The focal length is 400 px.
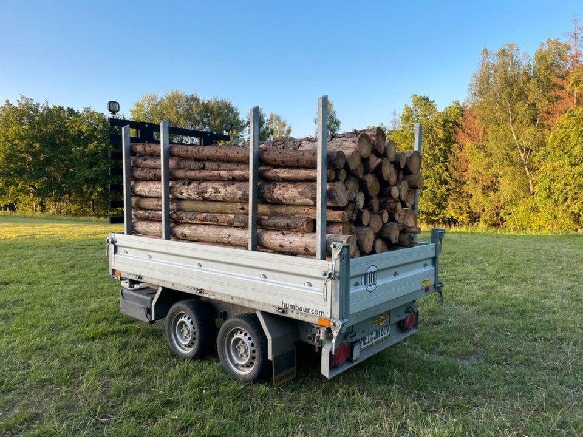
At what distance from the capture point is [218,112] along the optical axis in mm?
49062

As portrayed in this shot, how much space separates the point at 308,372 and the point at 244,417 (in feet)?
3.38

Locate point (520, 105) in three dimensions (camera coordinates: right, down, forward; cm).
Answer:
(1708, -839, 2953)

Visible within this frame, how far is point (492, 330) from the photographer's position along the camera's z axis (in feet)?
17.5

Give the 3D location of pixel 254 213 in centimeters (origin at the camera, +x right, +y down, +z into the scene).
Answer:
(-35, -4, 378)

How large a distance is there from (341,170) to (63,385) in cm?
331

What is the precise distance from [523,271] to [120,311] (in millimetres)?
8547

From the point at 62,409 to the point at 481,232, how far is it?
74.4 ft

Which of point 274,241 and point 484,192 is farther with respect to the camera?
point 484,192

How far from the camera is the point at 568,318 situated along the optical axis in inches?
224

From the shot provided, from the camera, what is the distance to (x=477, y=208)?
3444cm

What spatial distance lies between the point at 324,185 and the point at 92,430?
2.66 m

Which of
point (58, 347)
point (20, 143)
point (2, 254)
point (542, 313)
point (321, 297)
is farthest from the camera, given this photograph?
point (20, 143)

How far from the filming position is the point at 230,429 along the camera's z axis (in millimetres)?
3068

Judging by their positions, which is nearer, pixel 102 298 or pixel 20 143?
pixel 102 298

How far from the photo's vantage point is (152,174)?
484 centimetres

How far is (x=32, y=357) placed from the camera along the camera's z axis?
435 centimetres

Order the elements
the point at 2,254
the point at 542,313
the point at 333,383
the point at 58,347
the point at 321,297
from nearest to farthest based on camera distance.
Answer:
the point at 321,297, the point at 333,383, the point at 58,347, the point at 542,313, the point at 2,254

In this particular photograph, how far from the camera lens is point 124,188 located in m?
5.08

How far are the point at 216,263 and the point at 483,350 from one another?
3309mm

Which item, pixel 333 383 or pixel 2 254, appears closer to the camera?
pixel 333 383

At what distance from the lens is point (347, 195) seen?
3523mm

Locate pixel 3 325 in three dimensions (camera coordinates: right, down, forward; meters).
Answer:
(-3.91, 1.45, 5.38)
